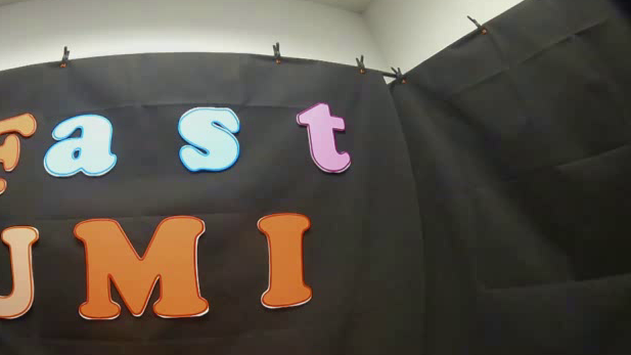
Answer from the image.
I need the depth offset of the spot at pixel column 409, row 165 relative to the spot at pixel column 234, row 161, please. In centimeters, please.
27.6 cm
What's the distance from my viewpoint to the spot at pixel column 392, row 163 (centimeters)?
136.6 cm
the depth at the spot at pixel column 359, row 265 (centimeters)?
114.4 cm
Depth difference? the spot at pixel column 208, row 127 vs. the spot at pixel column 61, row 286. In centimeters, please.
43.3 cm
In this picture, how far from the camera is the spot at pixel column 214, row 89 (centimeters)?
123.4 cm
